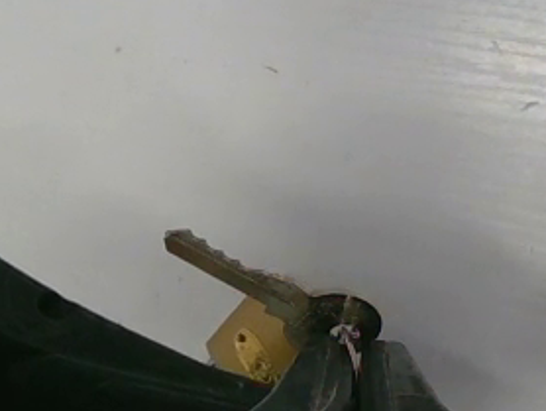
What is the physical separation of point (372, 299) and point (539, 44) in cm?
10.9

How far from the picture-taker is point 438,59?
0.869 feet

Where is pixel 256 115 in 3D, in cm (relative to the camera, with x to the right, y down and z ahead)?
(-0.6, -3.6, 31.7)

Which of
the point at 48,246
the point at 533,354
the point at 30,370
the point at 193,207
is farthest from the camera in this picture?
the point at 48,246

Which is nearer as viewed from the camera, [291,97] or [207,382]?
[207,382]

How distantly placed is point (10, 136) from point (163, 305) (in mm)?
135

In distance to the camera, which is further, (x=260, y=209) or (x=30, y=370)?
(x=260, y=209)

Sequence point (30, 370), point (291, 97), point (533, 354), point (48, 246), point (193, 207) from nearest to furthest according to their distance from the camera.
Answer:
point (30, 370) → point (533, 354) → point (291, 97) → point (193, 207) → point (48, 246)

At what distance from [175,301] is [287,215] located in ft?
0.247

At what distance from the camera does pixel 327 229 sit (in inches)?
11.70

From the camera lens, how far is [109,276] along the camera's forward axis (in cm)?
37.8

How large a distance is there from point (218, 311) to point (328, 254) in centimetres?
6.4

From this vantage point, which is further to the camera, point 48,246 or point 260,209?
point 48,246

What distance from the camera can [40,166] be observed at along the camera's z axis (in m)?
0.407

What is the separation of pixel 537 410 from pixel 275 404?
0.568ft

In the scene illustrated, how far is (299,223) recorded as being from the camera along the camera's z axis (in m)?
0.305

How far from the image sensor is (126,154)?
0.366 m

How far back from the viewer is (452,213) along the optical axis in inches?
10.37

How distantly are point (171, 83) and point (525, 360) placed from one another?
7.51 inches

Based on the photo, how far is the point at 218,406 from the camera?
0.596 feet

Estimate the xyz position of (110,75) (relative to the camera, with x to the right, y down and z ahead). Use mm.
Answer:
(-73, -59, 370)

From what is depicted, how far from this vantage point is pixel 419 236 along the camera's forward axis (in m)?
0.272

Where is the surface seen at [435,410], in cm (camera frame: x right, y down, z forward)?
(2.1, 2.7, 9.8)
